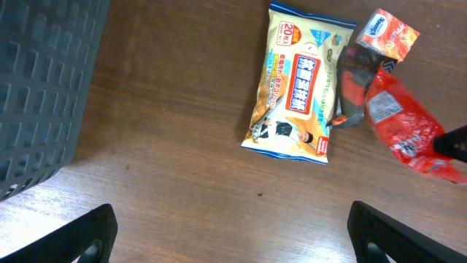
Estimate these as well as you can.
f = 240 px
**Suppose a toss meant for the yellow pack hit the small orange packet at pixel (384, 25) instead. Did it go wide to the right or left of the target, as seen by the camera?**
right

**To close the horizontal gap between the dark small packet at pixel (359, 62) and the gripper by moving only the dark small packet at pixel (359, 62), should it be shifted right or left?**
left

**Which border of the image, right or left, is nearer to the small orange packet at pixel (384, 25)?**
right

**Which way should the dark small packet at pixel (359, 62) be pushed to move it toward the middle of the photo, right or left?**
left

